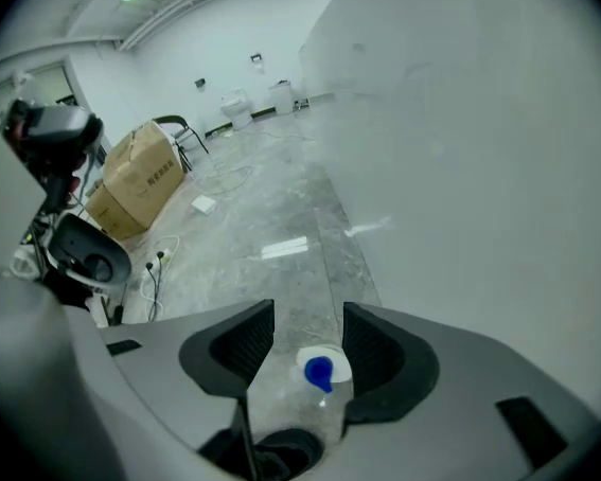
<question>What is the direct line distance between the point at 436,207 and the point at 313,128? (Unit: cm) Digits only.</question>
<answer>155.9</answer>
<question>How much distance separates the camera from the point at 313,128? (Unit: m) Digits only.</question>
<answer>1.309</answer>
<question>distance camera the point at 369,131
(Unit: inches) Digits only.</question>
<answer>8.2</answer>
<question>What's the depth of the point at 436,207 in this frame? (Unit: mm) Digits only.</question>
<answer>133</answer>
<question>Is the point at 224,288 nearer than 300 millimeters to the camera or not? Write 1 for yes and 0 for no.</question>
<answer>0</answer>
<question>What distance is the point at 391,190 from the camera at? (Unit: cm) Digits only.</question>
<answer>21.1</answer>
